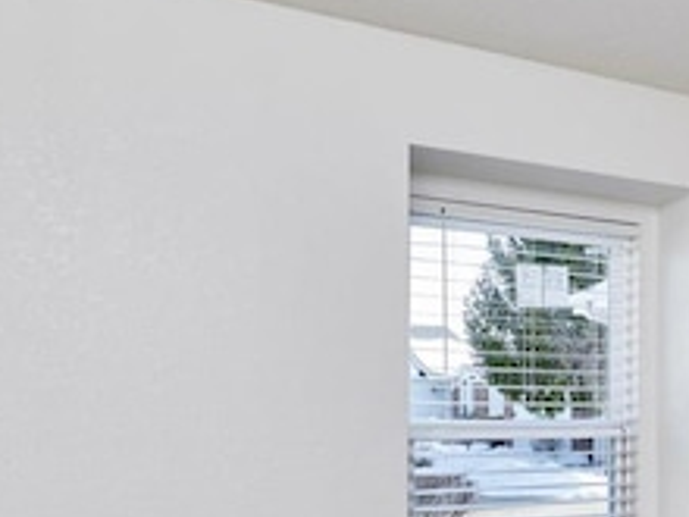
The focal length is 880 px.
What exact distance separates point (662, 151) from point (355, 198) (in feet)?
3.60

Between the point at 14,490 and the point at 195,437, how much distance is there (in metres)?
0.41

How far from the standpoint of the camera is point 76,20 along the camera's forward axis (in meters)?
2.57

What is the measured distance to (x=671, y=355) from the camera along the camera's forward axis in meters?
3.07

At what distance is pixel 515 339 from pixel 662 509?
0.86m

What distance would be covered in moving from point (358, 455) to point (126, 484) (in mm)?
584

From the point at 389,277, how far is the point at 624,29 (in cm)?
99

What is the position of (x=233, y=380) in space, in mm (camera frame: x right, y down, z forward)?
(-275, 337, 2508)

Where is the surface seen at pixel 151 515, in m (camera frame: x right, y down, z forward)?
(-0.47, 0.67, 2.40)

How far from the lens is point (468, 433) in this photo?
295 centimetres

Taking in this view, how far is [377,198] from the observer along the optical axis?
2.68 metres

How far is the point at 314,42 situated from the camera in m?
2.70

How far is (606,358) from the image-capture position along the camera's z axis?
10.4 ft

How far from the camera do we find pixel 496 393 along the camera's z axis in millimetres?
3029

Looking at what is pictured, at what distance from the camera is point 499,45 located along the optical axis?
9.05ft

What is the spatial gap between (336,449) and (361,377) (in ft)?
0.71

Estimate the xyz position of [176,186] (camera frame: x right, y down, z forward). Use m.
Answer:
(-0.40, -0.17, 2.56)

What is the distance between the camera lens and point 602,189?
3.04 meters
